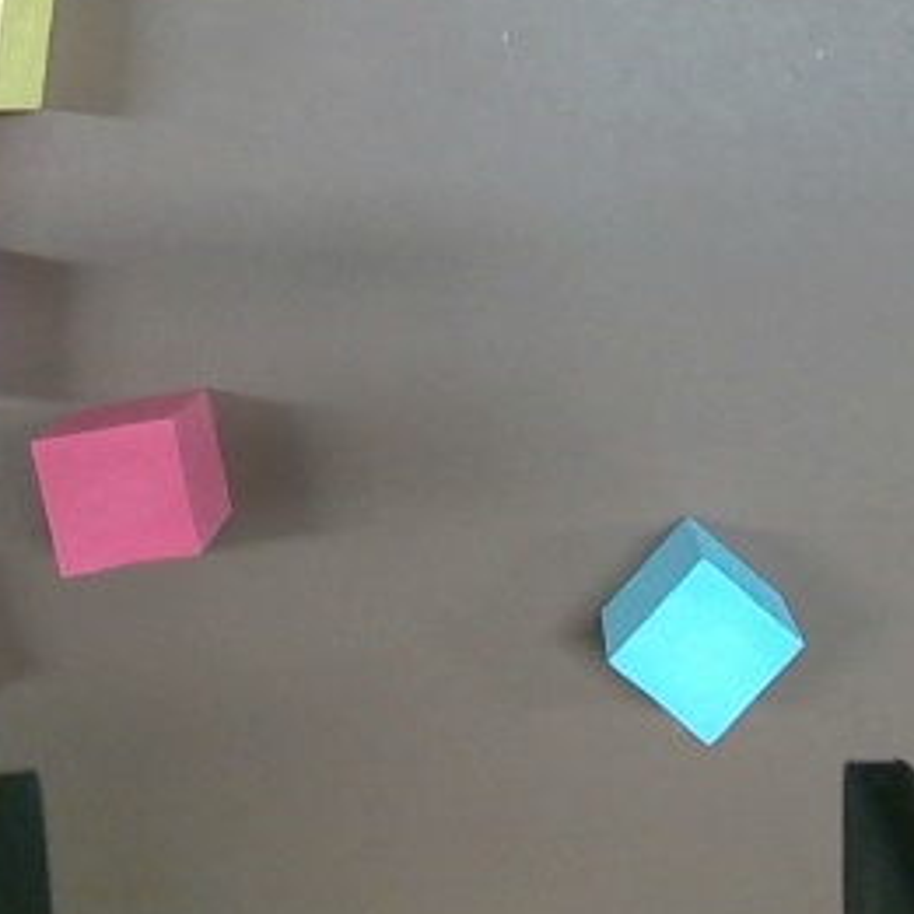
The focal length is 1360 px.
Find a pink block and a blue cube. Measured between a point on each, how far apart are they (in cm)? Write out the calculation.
Pink block: pixel (134, 492), depth ≈ 55.5 cm
Blue cube: pixel (705, 635), depth ≈ 56.5 cm
Offset in the image plane ≈ 24.3 cm
Depth offset = 56.5 - 55.5 = 1.0 cm
Total distance = √(offset in the image plane² + depth offset²) = √(24.3² + 1.0²) = 24.3 cm
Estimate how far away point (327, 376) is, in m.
0.61
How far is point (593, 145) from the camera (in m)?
0.59
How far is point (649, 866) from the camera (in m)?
0.64
